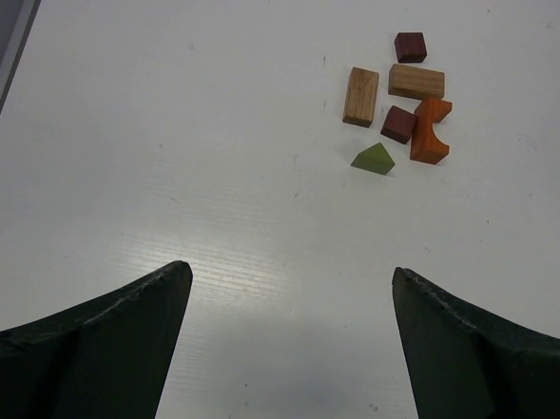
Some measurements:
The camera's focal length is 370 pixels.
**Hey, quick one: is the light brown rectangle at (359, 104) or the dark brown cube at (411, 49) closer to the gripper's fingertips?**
The light brown rectangle.

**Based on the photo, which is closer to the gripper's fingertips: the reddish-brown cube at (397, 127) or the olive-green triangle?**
The olive-green triangle.

